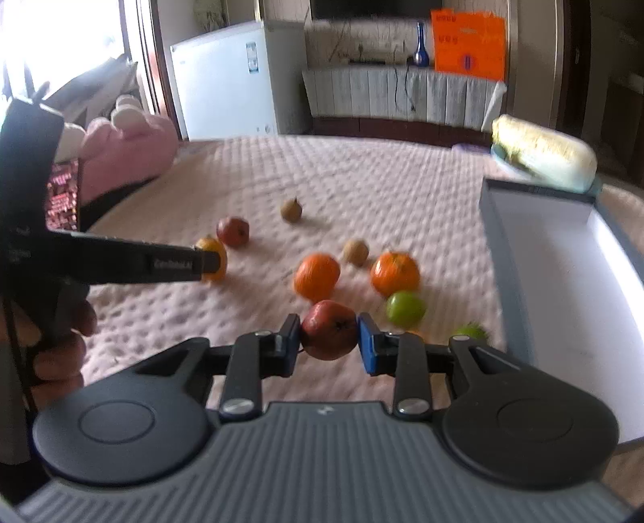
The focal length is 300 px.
How far is the surface at (360, 396) from where the picture was taken? Roughly is fine. Spell it out. Answer: seventeen centimetres
From this vantage point, how far off is the surface at (489, 325)? Roughly is fine. Spell it out. Answer: twenty centimetres
What's the length of the vector from the surface at (360, 396) to the surface at (230, 103)? Roughly is fine. Spell it out. Answer: two hundred centimetres
Of the two, the surface at (564, 350) and the surface at (230, 103), which is closest to the camera? Answer: the surface at (564, 350)
What depth does the camera see the surface at (98, 338) at? Roughly is fine. Spell it out. Answer: twenty-one centimetres
I'm trying to figure out how much farther back the surface at (328, 393) is than the surface at (310, 435). Any idea? Roughly is fine. Spell it out. Answer: thirteen centimetres
The surface at (564, 350) to the surface at (310, 435), how far? Roughly is fine. Spell it out. Answer: twenty-three centimetres
